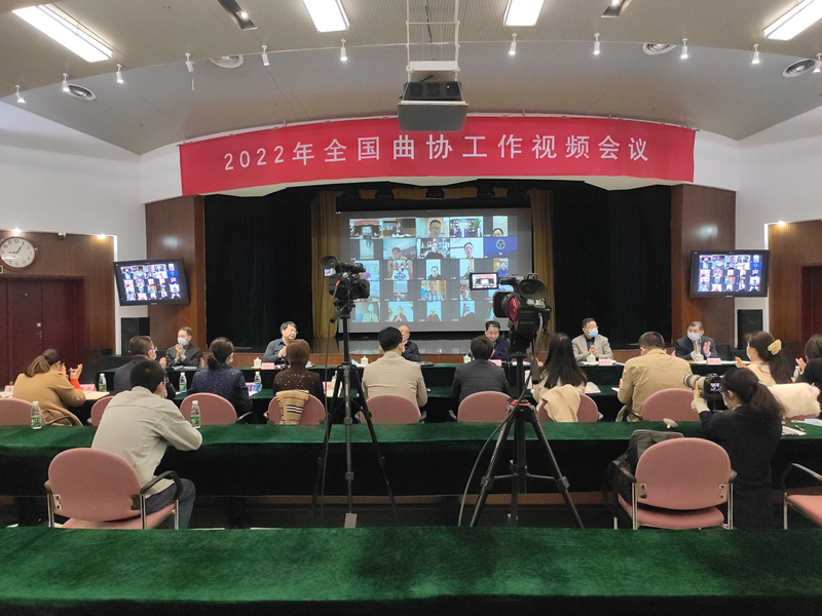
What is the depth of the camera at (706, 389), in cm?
330.0
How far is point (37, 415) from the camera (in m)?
3.800
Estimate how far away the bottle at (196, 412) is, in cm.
412.0
